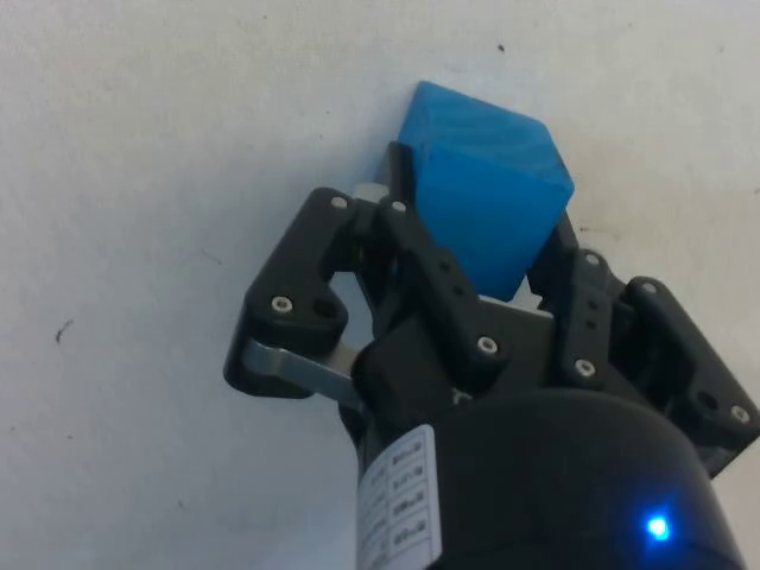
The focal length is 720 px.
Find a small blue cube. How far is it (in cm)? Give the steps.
Pixel: (485, 196)
Edges: (401, 167), (555, 224)
Size in the image = sqrt((555 - 401)^2 + (224 - 167)^2) = 164 px
Actual size: about 5.1 cm
Depth = focal length * actual size / size in the image = 720 * 5.1 / 164 = 22.4 cm
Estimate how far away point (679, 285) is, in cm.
31.4
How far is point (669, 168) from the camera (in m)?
0.279
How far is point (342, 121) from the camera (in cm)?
26.1
